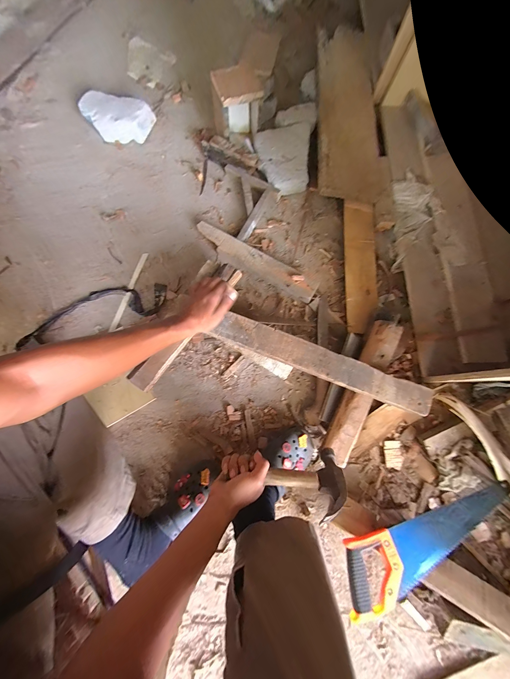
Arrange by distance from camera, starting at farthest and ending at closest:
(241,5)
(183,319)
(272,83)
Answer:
(241,5), (272,83), (183,319)

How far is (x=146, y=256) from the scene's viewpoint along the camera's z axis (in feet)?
2.316

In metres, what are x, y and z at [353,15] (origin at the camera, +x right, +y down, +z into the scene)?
(0.404, -1.327, 0.958)

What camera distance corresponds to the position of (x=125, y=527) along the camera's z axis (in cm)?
44.6

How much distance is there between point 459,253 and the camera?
654mm

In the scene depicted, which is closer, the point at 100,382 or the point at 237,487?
the point at 100,382

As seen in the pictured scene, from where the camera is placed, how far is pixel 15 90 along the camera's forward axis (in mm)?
834

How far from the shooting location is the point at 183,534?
1.156ft

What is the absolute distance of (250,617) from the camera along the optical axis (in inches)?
10.38

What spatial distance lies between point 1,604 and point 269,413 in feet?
1.636

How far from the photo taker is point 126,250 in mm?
718

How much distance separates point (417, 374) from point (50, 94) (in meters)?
1.532

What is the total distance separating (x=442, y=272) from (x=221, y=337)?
0.652 metres

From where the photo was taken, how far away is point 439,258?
0.670 metres

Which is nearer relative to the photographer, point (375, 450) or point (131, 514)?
point (131, 514)

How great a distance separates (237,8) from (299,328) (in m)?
1.335

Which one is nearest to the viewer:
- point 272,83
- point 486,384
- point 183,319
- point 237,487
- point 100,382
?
point 100,382

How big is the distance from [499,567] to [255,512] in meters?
0.593

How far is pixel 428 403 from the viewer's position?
0.517 metres

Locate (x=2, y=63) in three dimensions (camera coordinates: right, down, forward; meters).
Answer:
(-0.894, -0.976, 0.827)

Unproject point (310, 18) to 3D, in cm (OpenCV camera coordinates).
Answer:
(22.6, -131.1, 95.3)

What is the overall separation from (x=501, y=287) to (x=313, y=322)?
20.56 inches
